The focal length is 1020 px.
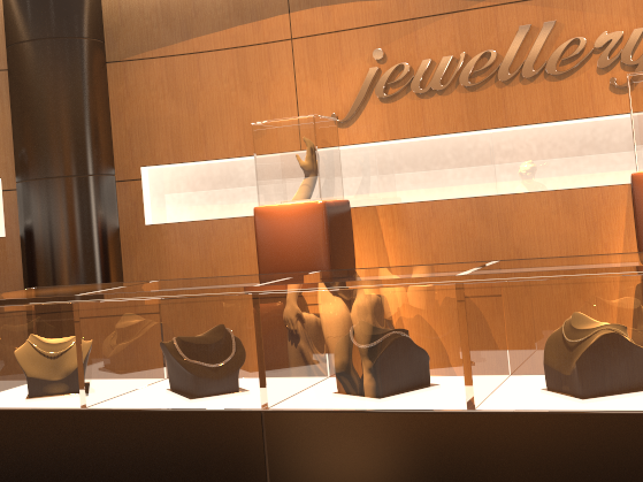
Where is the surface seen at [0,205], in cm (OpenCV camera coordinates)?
(-219, -24, 681)

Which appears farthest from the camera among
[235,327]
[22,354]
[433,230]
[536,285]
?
[433,230]

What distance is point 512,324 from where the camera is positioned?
284 cm

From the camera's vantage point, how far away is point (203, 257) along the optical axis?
22.8 feet

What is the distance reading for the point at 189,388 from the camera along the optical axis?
319 cm

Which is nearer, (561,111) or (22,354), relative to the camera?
(22,354)

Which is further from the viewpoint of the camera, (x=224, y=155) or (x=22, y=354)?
(x=224, y=155)

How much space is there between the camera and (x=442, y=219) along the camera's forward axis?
646cm

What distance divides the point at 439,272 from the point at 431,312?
0.20m

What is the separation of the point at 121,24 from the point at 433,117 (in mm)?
2255

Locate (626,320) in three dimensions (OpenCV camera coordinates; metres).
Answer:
(0.78, 0.20, 2.75)

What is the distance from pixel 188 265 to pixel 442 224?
5.74ft

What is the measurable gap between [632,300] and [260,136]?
3.55 m

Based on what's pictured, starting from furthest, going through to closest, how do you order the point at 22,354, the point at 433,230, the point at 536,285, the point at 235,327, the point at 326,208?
the point at 433,230
the point at 326,208
the point at 22,354
the point at 235,327
the point at 536,285

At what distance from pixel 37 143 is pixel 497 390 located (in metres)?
3.86

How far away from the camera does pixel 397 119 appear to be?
6515 mm

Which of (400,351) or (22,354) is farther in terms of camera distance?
(22,354)

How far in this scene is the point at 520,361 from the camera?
2.84 m

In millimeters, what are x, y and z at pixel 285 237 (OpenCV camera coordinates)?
(-208, -21, 5934)

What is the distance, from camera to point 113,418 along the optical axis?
3287 millimetres

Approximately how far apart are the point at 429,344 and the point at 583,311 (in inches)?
16.7

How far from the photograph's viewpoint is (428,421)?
293 cm

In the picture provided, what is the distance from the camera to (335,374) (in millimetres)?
3026
